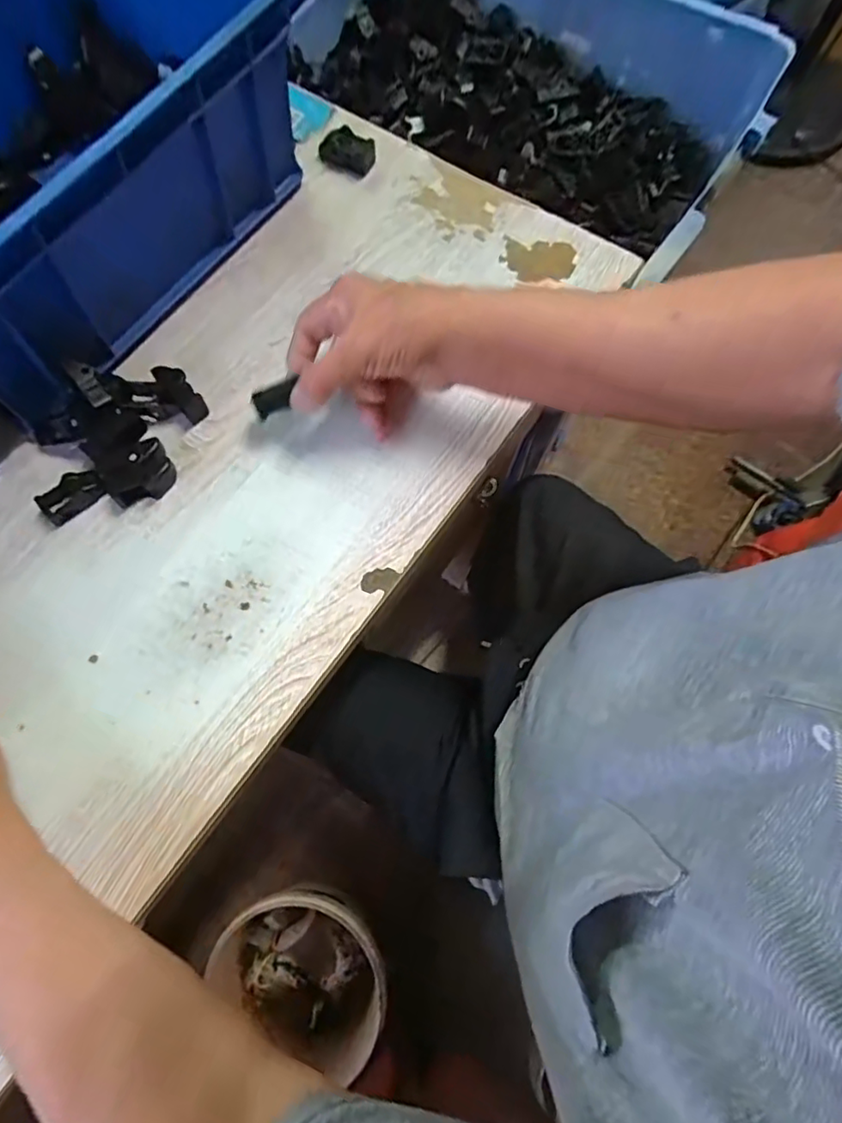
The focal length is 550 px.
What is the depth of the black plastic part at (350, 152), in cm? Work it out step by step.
Edge pixels: (323, 138), (374, 166)
True span ≈ 5.0 cm
Apparent span = sqrt((374 - 323)^2 + (166 - 138)^2) = 58 px
Depth = focal length * true span / apparent span = 550 * 5.0 / 58 = 47.4 cm
